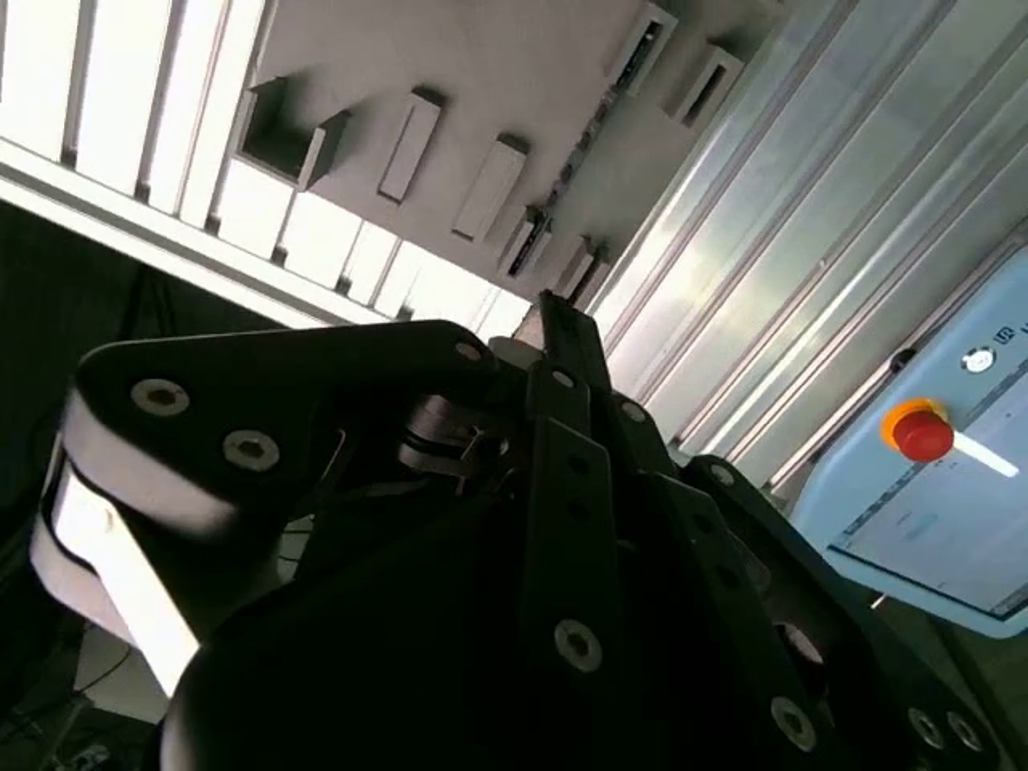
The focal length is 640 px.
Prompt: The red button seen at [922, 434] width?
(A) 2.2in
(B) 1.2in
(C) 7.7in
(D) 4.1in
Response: (B)

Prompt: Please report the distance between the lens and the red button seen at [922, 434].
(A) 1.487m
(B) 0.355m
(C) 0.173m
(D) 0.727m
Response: (B)

